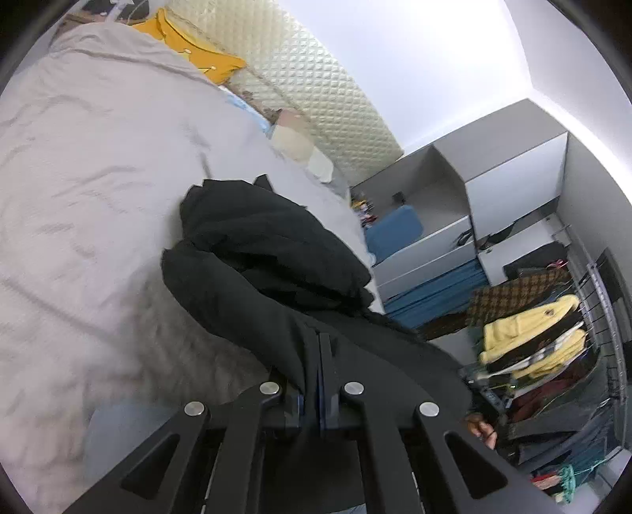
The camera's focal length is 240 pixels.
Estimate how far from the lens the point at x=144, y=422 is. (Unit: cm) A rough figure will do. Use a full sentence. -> The distance between the lens and the point at x=144, y=422 is 23 cm.
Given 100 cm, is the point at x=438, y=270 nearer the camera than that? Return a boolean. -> false
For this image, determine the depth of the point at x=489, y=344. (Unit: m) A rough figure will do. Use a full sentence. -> In this image, the depth of the point at x=489, y=344 is roughly 1.02 m.
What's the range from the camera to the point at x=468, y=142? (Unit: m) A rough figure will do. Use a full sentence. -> In camera coordinates, the point at x=468, y=142 has a depth of 1.20 m.
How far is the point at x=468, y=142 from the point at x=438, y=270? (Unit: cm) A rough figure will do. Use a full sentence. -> The point at x=468, y=142 and the point at x=438, y=270 sit about 118 cm from each other.
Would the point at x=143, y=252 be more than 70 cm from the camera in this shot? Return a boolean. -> false
